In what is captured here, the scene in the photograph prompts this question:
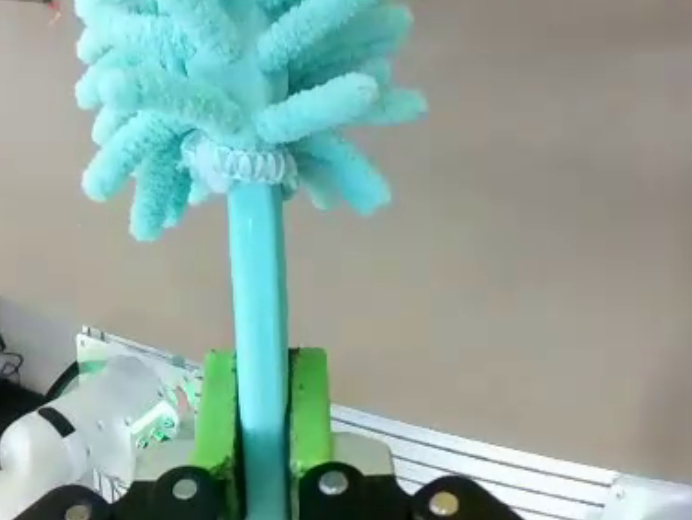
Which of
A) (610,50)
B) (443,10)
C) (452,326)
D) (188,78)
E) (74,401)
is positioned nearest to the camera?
(188,78)

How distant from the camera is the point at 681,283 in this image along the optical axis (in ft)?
1.694

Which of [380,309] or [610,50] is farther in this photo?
[380,309]

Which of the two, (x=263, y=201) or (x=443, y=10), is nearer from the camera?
(x=263, y=201)

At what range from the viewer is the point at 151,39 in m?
0.112

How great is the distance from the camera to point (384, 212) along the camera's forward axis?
609 mm

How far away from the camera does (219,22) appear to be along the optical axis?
109 millimetres

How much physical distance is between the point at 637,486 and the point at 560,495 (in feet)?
0.312

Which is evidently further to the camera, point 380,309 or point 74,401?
point 74,401

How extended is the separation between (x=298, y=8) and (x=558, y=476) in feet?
2.458

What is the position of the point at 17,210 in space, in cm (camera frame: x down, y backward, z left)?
(-6.3, -81.0, 43.8)

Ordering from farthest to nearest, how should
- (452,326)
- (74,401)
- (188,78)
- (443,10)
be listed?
(74,401), (452,326), (443,10), (188,78)

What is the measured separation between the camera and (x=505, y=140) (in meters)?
0.547

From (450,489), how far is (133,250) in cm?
69.2

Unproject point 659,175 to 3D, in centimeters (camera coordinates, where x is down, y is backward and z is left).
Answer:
(-6.4, -50.2, -26.0)

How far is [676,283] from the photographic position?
0.518 metres

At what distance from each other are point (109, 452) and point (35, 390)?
1643 mm

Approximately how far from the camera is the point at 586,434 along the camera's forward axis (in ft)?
1.908

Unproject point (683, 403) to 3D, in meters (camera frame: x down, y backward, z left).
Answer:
(0.130, -0.538, -0.306)

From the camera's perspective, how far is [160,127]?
11.6 cm

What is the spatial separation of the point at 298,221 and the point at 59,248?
35.0cm

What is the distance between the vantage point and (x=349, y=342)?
65.8cm

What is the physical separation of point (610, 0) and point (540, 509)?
22.94 inches
